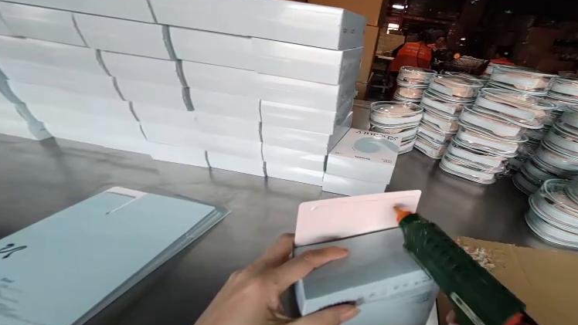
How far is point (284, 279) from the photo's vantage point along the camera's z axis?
22.1 cm

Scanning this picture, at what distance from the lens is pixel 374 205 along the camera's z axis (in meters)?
0.25

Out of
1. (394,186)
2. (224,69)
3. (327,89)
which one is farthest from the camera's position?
(394,186)

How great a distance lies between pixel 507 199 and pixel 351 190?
1.526ft

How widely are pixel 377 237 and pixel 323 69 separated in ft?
1.01

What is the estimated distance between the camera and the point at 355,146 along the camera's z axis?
52.9 centimetres

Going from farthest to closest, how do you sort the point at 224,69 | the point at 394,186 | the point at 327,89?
1. the point at 394,186
2. the point at 224,69
3. the point at 327,89

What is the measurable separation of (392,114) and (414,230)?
1.689ft

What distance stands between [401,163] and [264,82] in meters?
0.58

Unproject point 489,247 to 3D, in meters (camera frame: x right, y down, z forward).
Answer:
(0.355, 0.215, 0.391)

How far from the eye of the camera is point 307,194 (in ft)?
2.08

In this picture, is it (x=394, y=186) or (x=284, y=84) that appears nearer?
(x=284, y=84)

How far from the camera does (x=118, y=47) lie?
0.50m

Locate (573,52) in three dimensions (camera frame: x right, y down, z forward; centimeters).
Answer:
(519.6, -269.7, 284.7)

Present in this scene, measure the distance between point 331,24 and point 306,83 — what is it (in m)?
0.13

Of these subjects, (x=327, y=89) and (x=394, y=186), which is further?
(x=394, y=186)

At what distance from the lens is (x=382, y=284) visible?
218 mm

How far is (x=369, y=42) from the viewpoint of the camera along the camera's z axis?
1.54m

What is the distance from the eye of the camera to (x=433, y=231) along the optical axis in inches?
7.95

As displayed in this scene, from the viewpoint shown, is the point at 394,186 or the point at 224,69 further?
the point at 394,186

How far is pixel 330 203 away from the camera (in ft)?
0.82

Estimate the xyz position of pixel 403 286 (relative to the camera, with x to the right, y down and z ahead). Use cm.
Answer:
(10.1, 14.7, 22.2)

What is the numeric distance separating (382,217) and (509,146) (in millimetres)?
463
